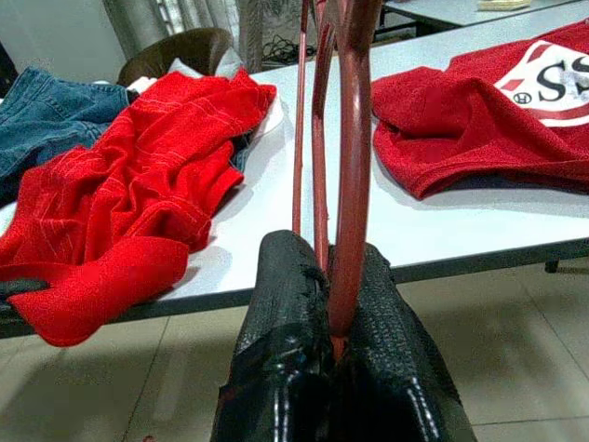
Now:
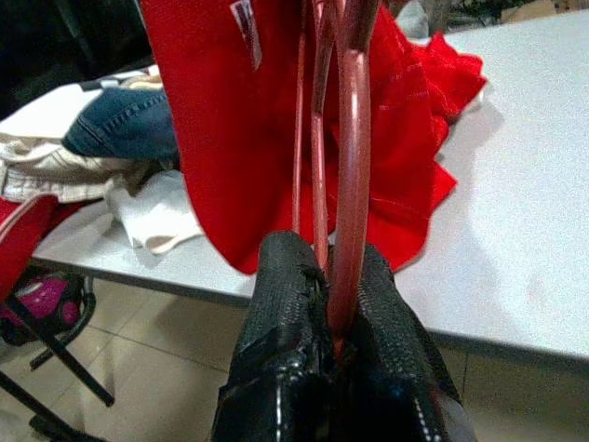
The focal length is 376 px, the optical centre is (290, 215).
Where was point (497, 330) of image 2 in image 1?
hidden
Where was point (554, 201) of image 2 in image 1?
[335, 178]
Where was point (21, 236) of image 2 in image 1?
out of view
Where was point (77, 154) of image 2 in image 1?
out of view
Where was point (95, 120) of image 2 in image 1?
out of view
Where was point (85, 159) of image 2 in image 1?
out of view
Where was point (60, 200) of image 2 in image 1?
out of view
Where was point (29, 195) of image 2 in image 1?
out of view
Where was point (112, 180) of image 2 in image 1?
out of view
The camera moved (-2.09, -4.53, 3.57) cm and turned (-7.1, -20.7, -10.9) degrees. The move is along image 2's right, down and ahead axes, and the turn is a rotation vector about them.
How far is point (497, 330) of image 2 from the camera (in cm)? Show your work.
In image 1: hidden, so can't triangulate
Depth by eye ≈ 20.4 cm
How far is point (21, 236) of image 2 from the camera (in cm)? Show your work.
In image 1: out of view, so can't triangulate
Depth by eye ≈ 42.0 cm
